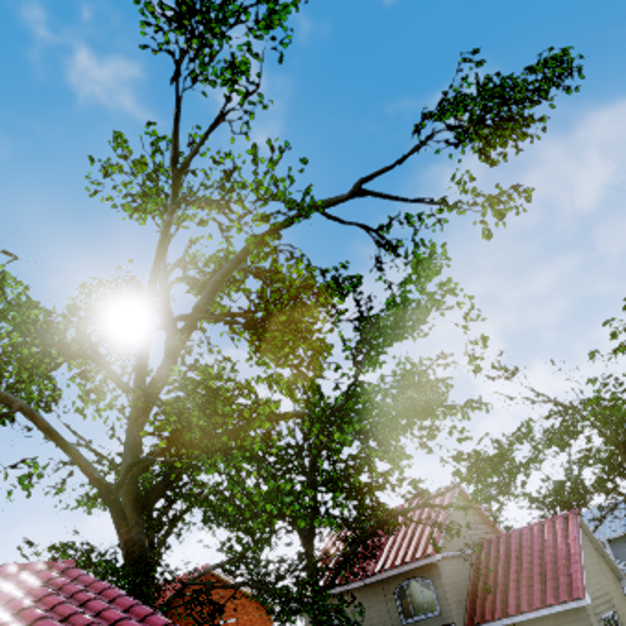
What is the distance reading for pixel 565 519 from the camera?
25.0 meters

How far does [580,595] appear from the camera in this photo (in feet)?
68.9

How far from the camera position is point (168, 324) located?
21.4 metres

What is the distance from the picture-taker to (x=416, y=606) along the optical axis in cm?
2755

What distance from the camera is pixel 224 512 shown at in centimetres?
2036

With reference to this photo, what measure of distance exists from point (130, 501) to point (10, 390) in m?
6.13

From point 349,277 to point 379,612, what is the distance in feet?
50.5

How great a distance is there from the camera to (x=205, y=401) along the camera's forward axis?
57.2ft

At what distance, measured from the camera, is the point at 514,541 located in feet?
84.6

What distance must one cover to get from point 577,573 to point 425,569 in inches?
242

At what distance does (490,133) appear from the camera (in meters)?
22.9

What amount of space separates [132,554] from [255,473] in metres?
6.50

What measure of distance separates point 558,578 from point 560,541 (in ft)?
6.10

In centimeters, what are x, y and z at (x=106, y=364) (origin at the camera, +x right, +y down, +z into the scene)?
(-768, 207, 2256)

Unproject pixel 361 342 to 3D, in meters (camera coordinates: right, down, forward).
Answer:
(1.31, 0.86, 15.51)

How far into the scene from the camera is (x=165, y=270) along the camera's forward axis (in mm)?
24820

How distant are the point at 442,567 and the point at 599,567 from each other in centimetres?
698

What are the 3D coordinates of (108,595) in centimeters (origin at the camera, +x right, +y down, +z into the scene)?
(-371, 520, 1067)
